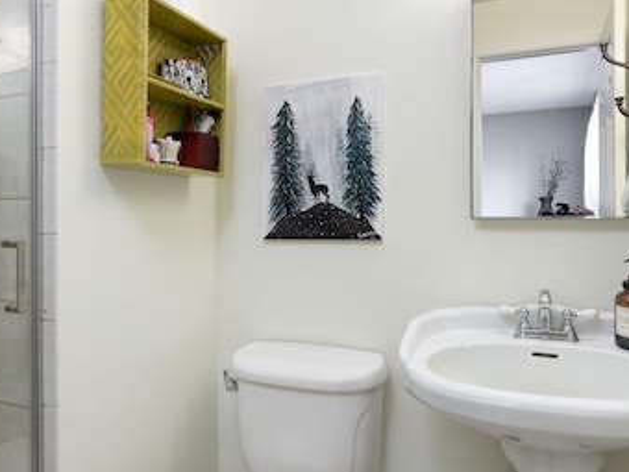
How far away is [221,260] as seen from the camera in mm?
1867

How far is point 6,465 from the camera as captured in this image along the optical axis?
1.33m

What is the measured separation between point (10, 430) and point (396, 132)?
1359mm

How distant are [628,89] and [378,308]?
0.93m

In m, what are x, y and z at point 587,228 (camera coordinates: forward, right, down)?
(1.45, 0.75, -0.02)

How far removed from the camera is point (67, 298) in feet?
4.18

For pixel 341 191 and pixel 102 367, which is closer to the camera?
pixel 102 367

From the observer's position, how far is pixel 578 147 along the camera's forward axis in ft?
4.76

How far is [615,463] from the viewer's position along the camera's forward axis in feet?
4.72

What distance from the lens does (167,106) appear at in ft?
5.22

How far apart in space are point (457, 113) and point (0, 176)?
1281 millimetres

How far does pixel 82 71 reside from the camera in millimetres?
1300

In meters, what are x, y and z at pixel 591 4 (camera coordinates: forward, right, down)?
(1.42, 0.76, -0.64)

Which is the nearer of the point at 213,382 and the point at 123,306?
the point at 123,306

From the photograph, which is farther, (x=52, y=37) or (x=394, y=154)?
(x=394, y=154)

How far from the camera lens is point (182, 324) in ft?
5.59

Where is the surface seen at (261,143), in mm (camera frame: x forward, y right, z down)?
(1792, -188, -326)

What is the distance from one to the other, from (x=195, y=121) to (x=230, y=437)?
1.12 meters

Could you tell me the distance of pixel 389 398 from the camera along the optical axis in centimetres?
166

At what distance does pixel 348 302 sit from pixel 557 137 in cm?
79

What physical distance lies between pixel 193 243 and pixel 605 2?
4.64 ft
